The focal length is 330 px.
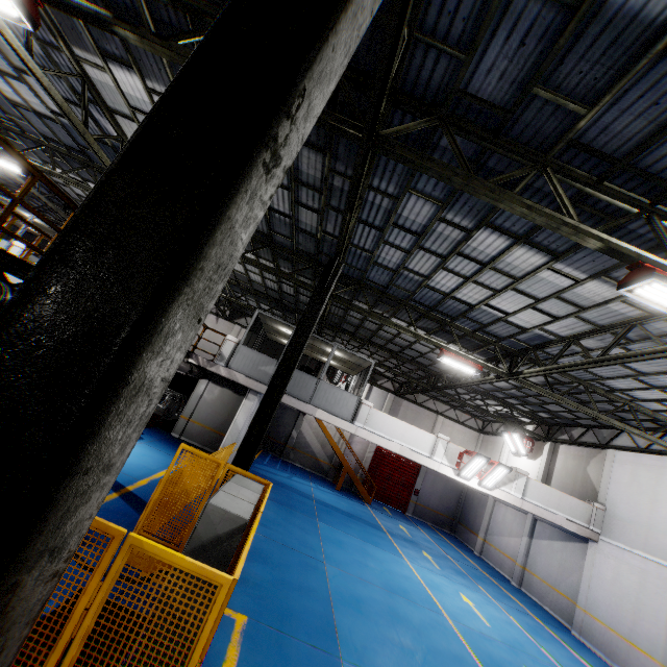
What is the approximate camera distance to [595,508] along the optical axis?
15.0 metres

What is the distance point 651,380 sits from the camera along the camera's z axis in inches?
431

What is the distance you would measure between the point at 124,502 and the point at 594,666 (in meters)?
16.2

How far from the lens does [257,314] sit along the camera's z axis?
16.0 meters

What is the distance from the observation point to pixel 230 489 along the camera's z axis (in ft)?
17.6

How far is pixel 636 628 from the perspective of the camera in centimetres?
1211

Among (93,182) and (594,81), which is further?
(93,182)

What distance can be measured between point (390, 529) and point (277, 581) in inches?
476

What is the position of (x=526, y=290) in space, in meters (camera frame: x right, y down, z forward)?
(5.34, -1.19, 9.21)

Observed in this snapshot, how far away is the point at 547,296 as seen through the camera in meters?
9.02

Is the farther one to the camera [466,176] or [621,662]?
[621,662]

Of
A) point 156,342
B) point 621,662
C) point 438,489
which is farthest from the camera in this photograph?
point 438,489

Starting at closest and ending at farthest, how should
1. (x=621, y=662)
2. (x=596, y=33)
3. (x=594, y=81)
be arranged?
(x=596, y=33) → (x=594, y=81) → (x=621, y=662)

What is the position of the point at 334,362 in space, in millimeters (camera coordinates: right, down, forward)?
(31, 1687, 19625)

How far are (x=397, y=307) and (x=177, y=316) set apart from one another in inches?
478

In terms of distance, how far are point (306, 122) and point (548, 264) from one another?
8.09 m

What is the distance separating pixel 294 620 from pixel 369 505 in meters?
16.9

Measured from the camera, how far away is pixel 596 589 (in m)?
13.9

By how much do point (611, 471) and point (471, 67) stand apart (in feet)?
60.2

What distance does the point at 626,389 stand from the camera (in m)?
12.2

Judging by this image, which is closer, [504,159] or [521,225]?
[504,159]

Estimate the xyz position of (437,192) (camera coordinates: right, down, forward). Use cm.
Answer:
(227, -309, 730)

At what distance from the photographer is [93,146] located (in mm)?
9391
